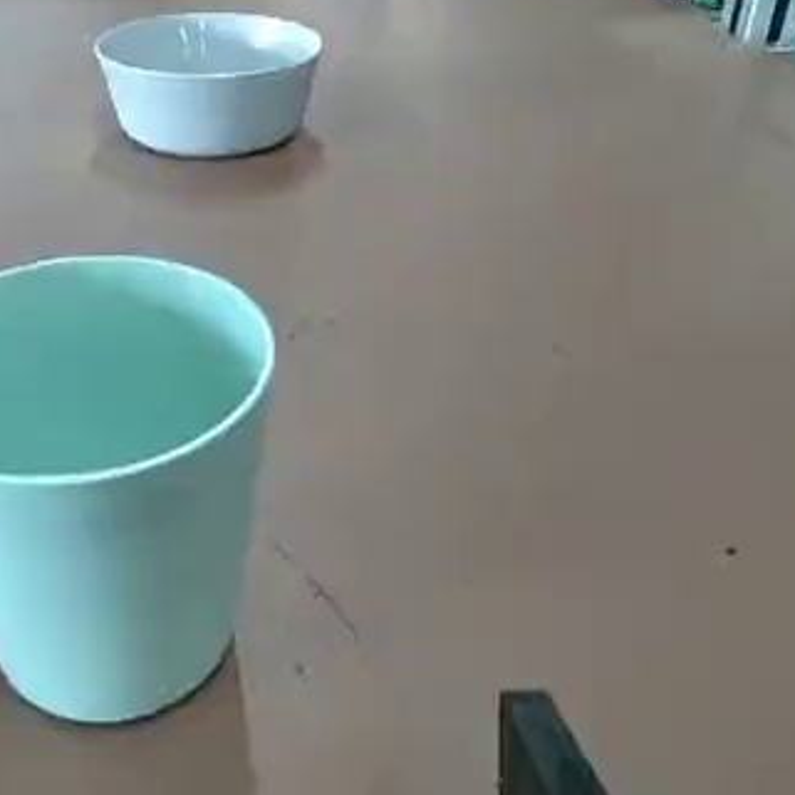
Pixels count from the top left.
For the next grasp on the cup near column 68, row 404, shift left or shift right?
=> left
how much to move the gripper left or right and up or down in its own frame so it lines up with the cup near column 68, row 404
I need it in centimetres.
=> left 4.3, up 3.6
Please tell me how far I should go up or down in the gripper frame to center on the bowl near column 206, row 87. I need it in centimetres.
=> up 15.1
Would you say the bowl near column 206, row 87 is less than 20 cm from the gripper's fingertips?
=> No.
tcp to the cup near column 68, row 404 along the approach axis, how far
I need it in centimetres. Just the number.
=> 8.1
